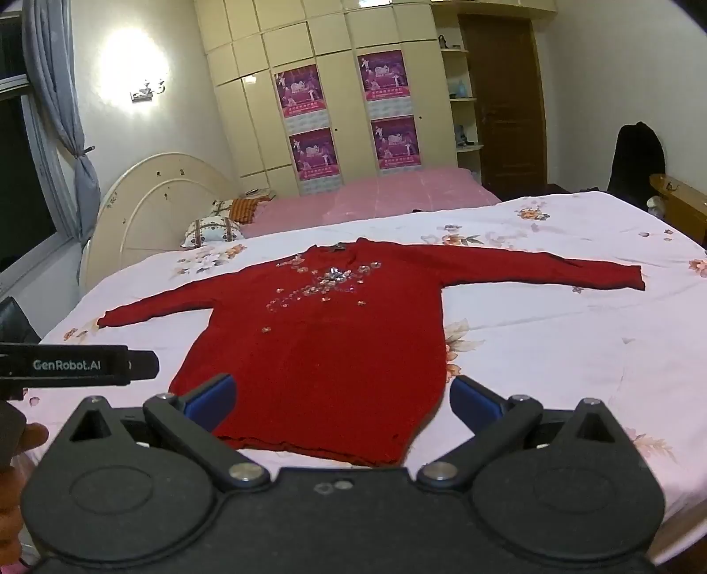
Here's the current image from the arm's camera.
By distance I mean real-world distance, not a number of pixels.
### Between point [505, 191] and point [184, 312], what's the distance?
The distance is about 3387 mm.

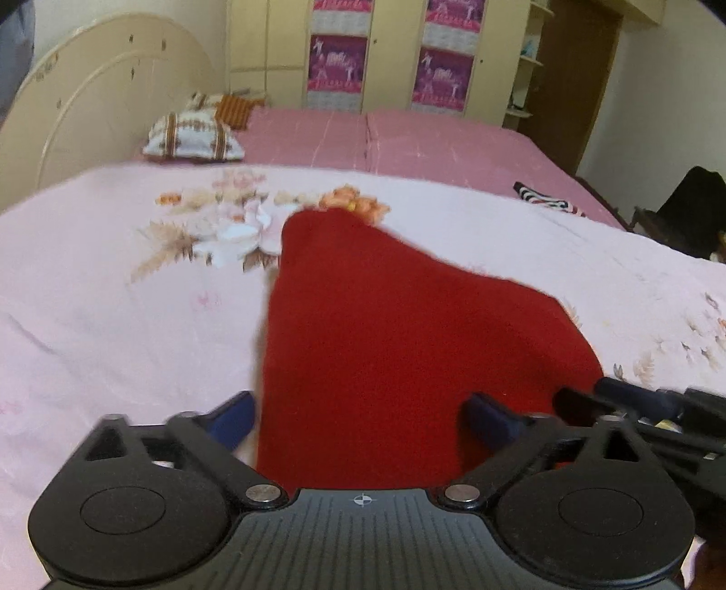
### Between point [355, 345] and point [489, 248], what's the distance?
The distance is about 230 mm.

